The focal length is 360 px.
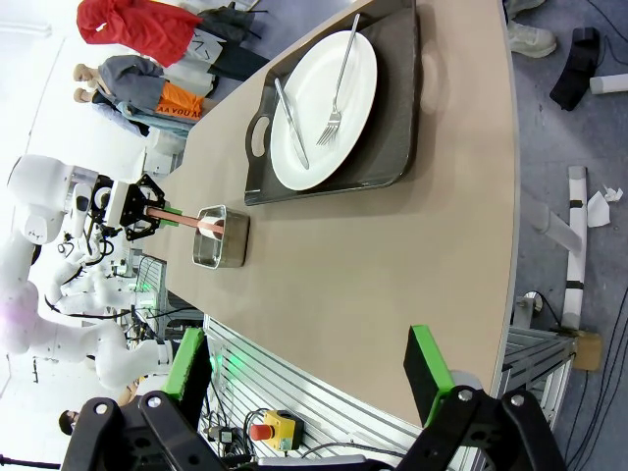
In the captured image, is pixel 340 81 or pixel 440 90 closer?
pixel 440 90

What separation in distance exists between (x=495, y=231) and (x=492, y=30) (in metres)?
0.222

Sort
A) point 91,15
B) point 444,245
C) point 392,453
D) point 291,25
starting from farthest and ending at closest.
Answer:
point 291,25 > point 91,15 > point 392,453 > point 444,245

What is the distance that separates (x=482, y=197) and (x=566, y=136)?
98.4cm

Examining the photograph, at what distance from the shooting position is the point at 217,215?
2.358 ft

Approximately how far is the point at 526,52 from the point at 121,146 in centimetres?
472.8

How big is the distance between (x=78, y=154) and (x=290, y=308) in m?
4.696

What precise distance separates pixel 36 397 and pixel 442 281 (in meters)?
4.202

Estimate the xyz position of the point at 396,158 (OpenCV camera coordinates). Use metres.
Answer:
(0.094, -0.097, 0.394)

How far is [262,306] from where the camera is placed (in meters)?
0.606

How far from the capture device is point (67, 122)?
3652 mm

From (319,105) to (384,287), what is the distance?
11.98 inches

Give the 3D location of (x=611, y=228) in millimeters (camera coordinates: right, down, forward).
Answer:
(897, -43, 806)

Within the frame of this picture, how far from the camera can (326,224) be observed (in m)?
0.494

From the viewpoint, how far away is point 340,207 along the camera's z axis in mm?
475

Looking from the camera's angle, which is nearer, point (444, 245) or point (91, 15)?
point (444, 245)

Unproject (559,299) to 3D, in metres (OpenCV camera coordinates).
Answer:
(0.768, 0.180, 0.921)

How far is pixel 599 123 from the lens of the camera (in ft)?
2.756

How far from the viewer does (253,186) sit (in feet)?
2.205

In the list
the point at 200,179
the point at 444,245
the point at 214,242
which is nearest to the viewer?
the point at 444,245

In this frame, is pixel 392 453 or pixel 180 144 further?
pixel 180 144

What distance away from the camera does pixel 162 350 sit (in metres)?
1.008

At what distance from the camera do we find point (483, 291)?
0.962 feet
